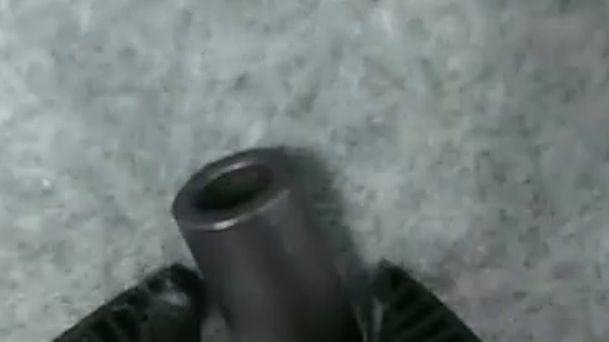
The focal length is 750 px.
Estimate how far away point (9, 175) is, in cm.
11.1
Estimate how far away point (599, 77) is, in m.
0.104
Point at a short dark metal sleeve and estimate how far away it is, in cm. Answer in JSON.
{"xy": [251, 231], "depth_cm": 10.0}
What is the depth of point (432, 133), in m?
0.108
